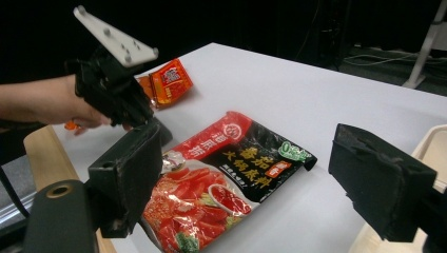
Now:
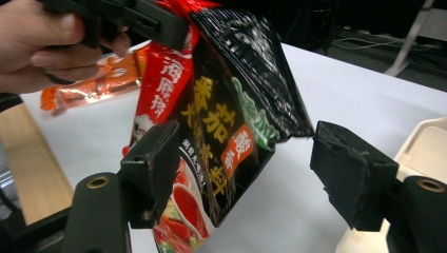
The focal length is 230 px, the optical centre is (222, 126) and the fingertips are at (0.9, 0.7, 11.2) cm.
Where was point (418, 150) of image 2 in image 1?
[431, 155]
